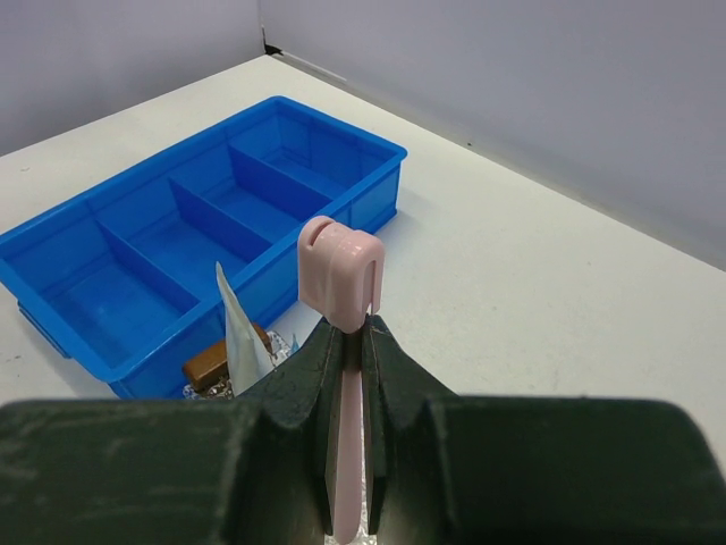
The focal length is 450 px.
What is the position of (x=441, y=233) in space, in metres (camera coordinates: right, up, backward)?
(0.092, 0.043, -0.509)

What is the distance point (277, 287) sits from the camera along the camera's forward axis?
0.396m

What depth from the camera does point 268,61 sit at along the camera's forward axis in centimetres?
80.4

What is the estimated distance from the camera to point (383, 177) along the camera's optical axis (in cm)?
44.7

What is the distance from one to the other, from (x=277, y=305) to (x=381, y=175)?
0.161m

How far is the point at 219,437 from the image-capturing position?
32 millimetres

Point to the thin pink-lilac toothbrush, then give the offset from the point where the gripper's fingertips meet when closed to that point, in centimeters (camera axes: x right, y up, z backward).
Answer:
(340, 267), offset (-0.2, 2.0, 3.6)

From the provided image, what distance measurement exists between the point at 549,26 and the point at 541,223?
22.4cm

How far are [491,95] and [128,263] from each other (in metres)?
0.499

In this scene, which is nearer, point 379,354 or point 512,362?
point 379,354

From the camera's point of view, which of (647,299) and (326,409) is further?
(647,299)

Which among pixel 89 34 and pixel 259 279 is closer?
pixel 259 279

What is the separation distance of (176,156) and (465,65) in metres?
0.400

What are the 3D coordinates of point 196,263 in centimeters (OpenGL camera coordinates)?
(-17.0, 0.7, -46.3)

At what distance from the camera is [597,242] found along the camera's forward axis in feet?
1.651

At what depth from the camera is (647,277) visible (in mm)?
468

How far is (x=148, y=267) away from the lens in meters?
0.401

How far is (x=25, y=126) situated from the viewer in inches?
25.71
